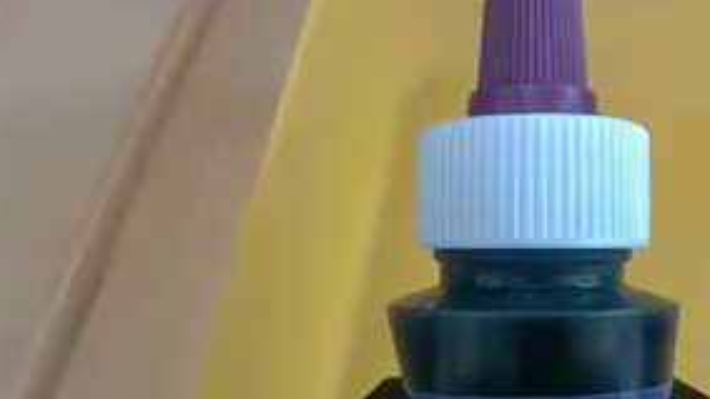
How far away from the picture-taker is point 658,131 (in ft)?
0.660

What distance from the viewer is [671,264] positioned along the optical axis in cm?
18.2

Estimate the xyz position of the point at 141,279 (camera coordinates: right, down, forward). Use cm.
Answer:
(-4.6, 1.8, 18.8)

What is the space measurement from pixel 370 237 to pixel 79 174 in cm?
7.0

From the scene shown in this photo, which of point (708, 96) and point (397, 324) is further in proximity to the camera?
point (708, 96)

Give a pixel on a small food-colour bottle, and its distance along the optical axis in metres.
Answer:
(535, 314), 0.080 metres

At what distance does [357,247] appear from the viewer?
189 mm

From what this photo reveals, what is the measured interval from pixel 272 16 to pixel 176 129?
41 millimetres

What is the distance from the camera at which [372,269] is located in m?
0.186

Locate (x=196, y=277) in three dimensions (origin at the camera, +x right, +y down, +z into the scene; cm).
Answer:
(-3.4, 1.8, 18.8)

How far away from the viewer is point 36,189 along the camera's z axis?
201 millimetres

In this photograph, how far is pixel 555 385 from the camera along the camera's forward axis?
7.9cm

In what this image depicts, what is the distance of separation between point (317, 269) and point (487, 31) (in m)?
0.101

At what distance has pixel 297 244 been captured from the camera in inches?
7.51

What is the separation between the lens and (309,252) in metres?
0.190

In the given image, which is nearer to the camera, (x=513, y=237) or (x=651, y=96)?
(x=513, y=237)

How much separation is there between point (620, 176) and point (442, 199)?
0.019 metres

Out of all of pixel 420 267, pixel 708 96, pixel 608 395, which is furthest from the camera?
pixel 708 96
